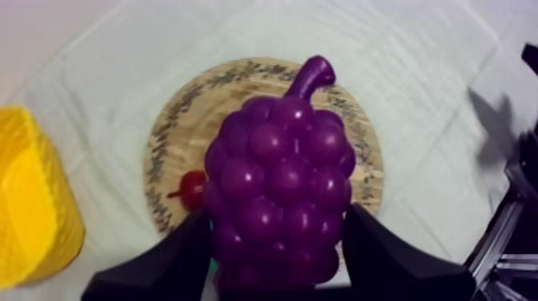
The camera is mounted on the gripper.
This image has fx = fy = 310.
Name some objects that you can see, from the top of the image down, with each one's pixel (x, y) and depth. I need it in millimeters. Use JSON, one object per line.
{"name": "round wooden plate", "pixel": [182, 132], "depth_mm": 418}
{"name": "red toy cherry", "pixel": [190, 191], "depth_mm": 363}
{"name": "yellow plastic basket", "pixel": [42, 231], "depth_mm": 369}

